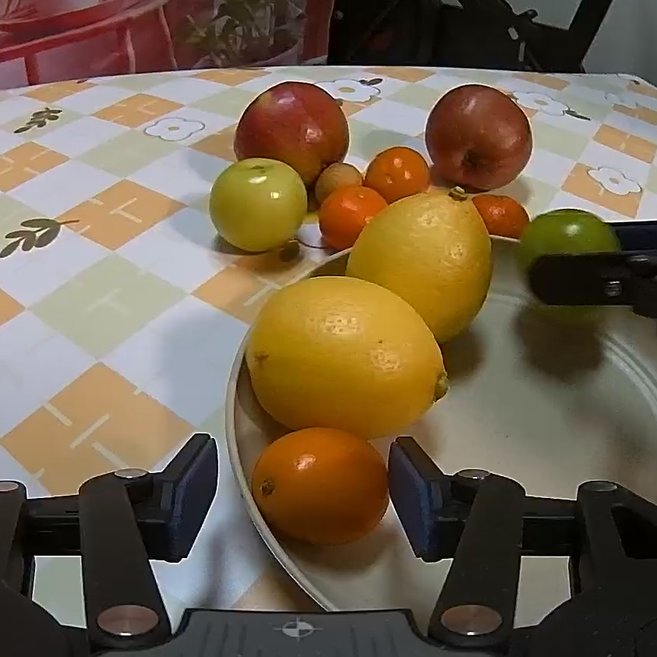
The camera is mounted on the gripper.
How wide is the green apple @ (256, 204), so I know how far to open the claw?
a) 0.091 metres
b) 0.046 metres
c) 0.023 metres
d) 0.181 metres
b
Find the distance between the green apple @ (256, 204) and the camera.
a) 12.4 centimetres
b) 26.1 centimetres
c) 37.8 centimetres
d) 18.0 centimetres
b
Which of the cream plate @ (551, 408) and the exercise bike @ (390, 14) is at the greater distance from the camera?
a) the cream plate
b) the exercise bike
b
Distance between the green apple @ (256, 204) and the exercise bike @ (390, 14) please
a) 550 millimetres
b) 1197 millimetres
b
